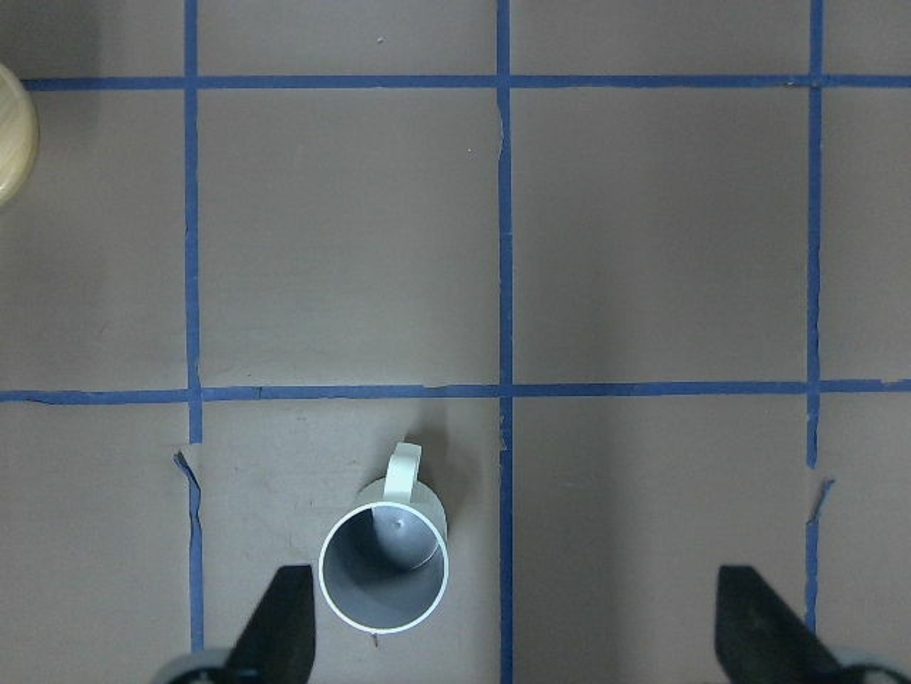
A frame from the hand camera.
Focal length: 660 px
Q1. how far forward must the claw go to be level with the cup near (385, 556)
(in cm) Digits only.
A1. 33.5

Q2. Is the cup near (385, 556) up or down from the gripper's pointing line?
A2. down

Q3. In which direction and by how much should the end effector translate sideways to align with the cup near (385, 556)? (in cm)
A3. left: 7.2

